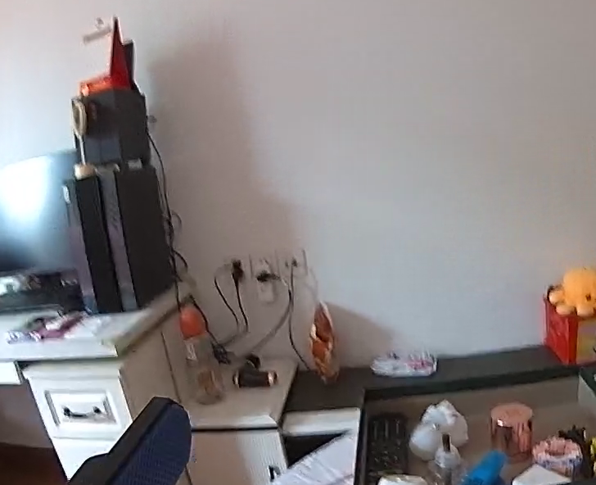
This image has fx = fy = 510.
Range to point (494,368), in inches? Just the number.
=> 54.4
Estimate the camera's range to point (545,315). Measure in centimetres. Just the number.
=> 144.2
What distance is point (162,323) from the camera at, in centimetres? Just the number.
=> 133.9
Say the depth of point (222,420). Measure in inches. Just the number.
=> 49.4
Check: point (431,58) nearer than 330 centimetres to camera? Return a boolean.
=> true
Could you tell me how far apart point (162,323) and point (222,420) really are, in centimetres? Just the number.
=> 30.6
